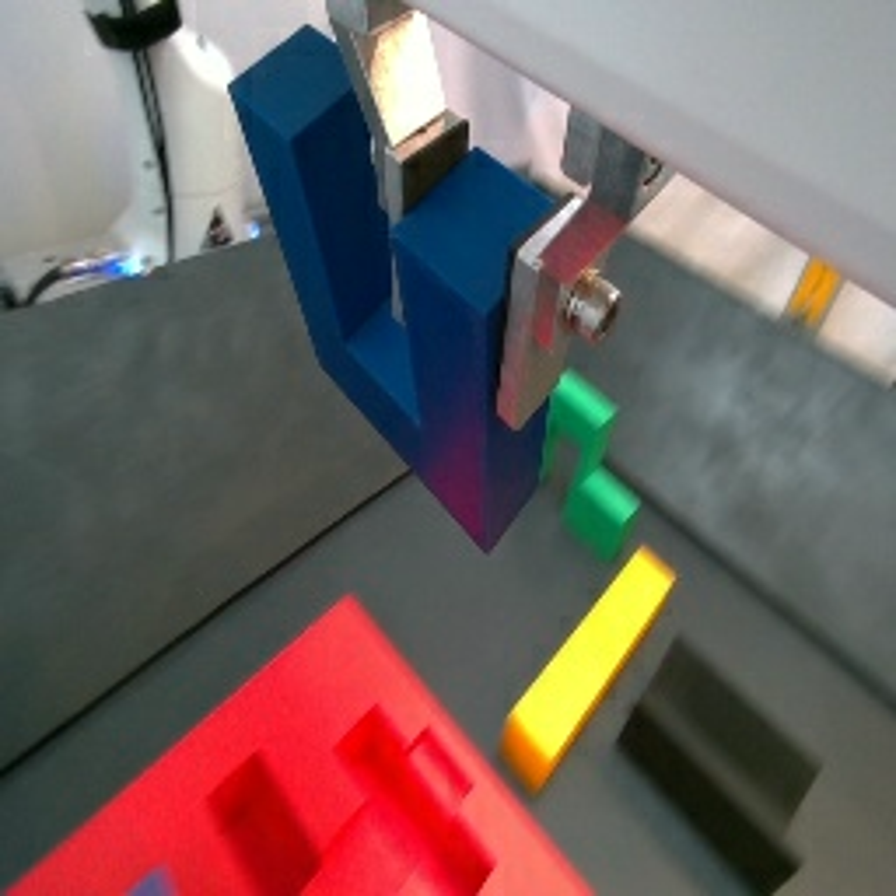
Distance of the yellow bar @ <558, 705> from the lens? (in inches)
About 15.8in.
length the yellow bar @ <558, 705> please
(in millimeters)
About 203mm.
